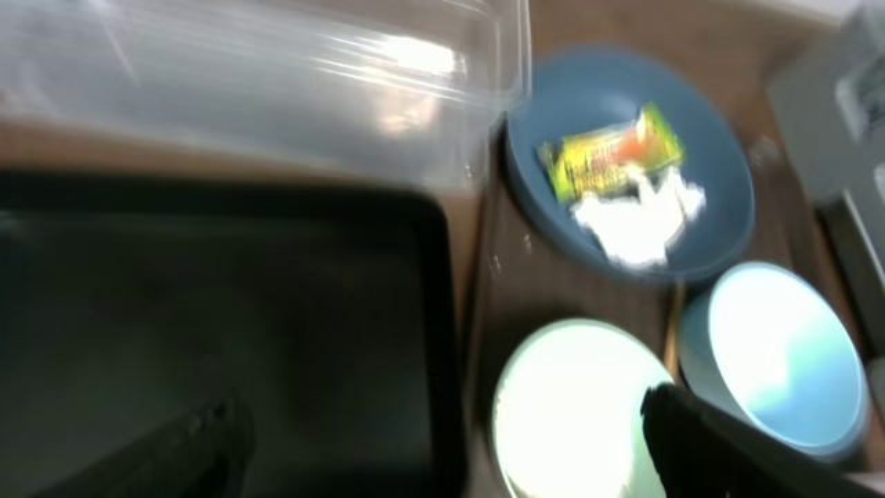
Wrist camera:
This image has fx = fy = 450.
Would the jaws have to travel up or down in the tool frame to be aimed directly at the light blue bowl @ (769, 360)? In the end effector's frame, pointing straight at the light blue bowl @ (769, 360) requires the gripper to move down.
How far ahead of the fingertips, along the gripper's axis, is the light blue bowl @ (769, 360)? 7.6 in from the fingertips.
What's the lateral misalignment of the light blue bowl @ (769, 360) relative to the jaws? 9.6 in right to line up with the light blue bowl @ (769, 360).
